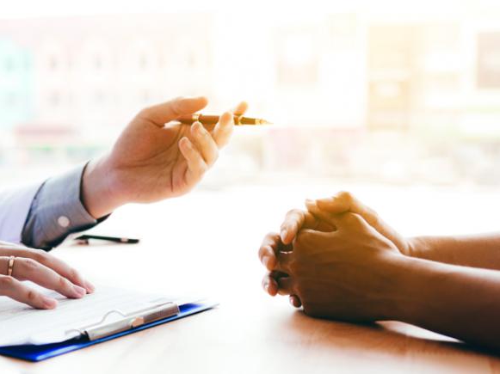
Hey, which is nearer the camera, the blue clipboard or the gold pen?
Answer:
The blue clipboard.
